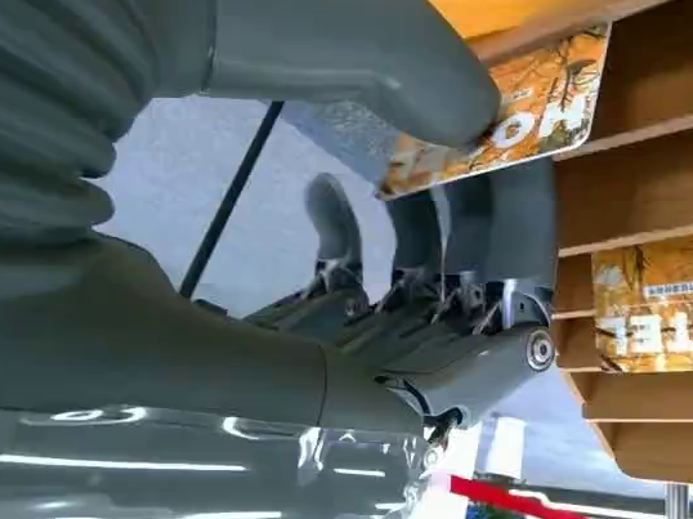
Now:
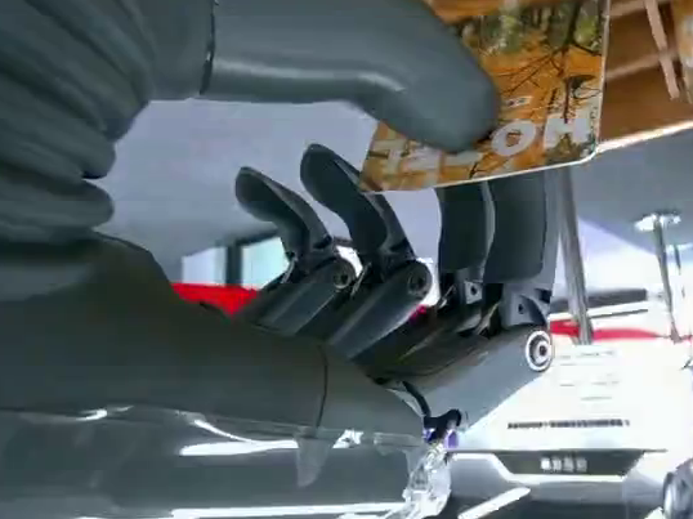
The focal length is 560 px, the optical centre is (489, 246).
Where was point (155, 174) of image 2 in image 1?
[289, 286]
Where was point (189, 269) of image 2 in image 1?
hidden
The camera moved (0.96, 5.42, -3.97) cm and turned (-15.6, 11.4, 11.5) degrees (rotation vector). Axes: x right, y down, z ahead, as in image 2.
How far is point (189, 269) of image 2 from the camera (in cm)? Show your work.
Same point in image 1: hidden, so can't triangulate
Depth by eye ~ 345.7 cm
